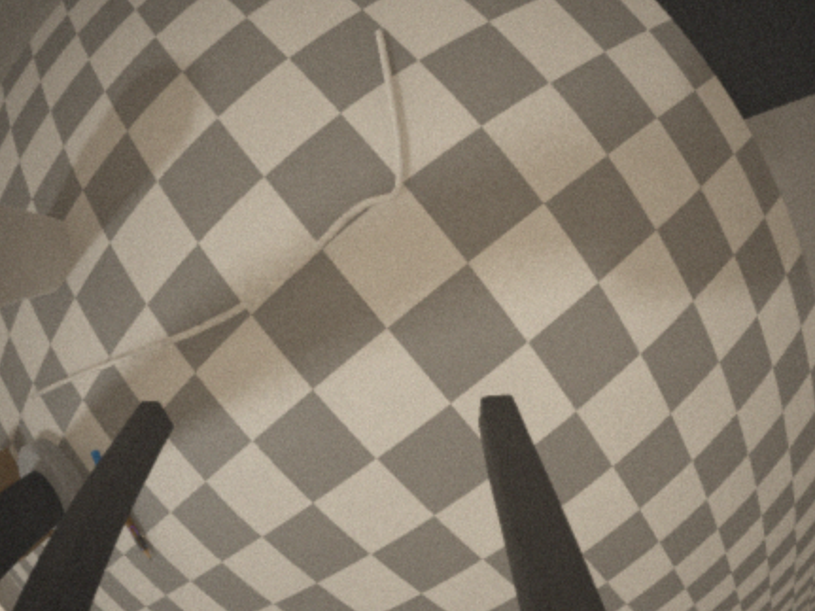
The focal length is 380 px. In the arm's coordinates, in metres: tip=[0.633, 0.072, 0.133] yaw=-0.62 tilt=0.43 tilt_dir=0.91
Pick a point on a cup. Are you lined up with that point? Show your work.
Cup: at (23, 260)
Where the gripper would land: (345, 360)
Gap right in the picture ≈ -0.189 m
Gap up in the picture ≈ 0.074 m
Picture right, in the arm's axes = (cos(yaw), sin(yaw)) = (cos(-0.62), sin(-0.62)) = (0.814, -0.581)
Picture up, in the arm's axes = (-sin(yaw), cos(yaw)) = (0.581, 0.814)
Move = gap right × picture right + gap up × picture up = -0.189 × (0.814, -0.581) + 0.074 × (0.581, 0.814) = (-0.111, 0.170) m
Goal = tip + move = (0.633, 0.072) + (-0.111, 0.170) = (0.522, 0.242) m
Length of the move = √((-0.111)² + 0.170²) = 0.203 m
Lined up (within 0.02 m)? 0.203 ≥ 0.02, so no
